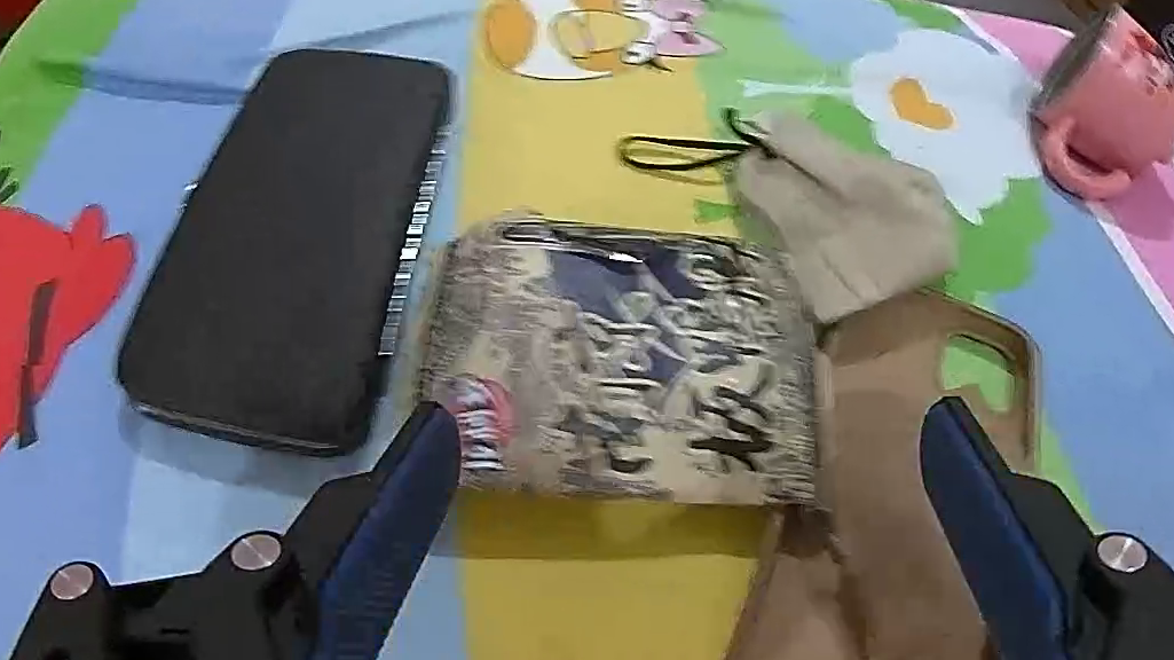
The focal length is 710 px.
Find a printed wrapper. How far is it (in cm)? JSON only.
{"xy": [624, 359], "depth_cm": 17.5}
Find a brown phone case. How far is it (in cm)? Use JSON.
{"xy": [899, 531], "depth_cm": 17.7}
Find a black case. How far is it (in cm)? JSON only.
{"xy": [292, 250], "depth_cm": 18.4}
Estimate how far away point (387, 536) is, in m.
0.081
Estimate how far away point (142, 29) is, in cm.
25.2
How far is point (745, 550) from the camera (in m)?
0.169
